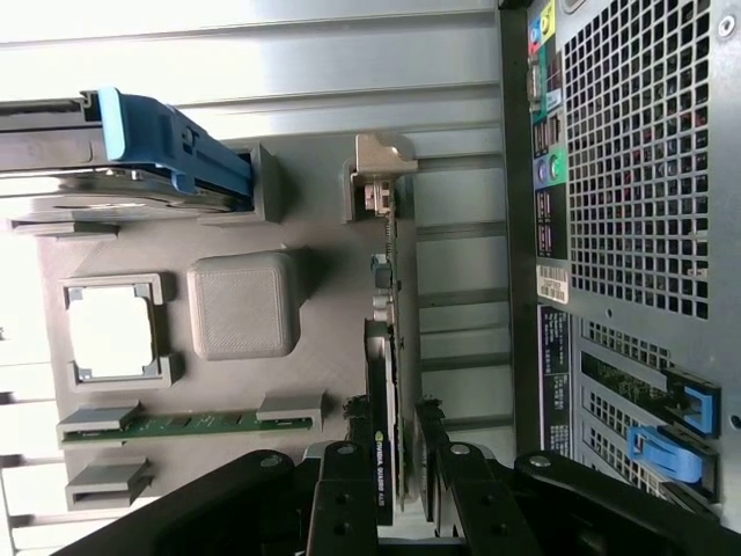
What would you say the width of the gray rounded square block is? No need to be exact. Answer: 31 mm.
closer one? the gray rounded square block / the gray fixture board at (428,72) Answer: The gray rounded square block.
